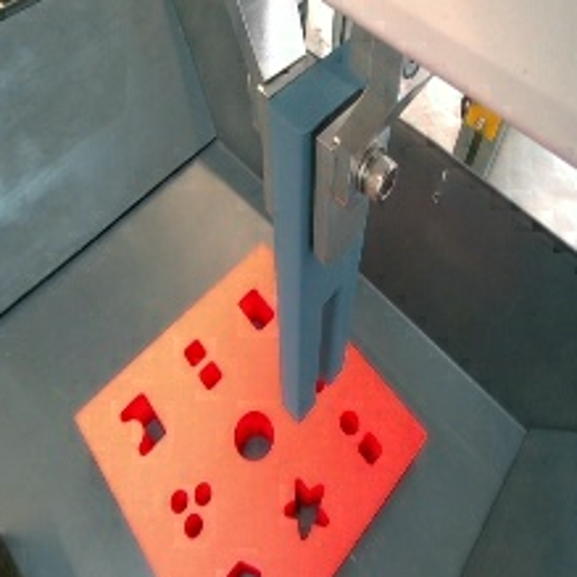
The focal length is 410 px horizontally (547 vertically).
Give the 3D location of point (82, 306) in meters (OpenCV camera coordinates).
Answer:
(-0.240, 0.016, 0.480)

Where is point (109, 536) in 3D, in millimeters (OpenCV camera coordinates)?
(-166, 172, 377)

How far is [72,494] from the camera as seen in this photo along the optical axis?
39.2 cm

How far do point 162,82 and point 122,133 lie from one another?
0.251 feet

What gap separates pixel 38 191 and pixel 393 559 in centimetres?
49.2

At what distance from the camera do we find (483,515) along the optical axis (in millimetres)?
391

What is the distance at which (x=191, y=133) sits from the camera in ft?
1.909

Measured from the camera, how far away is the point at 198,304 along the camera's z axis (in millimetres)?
427

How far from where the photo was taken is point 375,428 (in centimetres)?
37.5

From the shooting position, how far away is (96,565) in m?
0.366

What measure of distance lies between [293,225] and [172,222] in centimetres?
43.0

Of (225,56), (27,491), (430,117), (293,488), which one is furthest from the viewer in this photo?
(225,56)

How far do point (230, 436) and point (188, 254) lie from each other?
0.210 metres

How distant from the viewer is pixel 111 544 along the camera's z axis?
37.4 centimetres

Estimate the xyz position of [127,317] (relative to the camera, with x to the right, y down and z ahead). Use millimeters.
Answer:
(-186, 25, 476)

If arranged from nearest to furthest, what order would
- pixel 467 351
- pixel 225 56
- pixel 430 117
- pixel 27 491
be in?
pixel 27 491
pixel 467 351
pixel 430 117
pixel 225 56

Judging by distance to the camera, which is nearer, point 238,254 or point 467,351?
point 467,351

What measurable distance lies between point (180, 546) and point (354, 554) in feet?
0.516

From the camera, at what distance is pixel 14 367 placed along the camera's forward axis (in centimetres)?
44.6

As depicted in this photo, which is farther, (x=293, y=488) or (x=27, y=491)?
(x=27, y=491)

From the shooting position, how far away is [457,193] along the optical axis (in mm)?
392

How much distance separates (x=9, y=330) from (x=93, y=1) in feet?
1.033
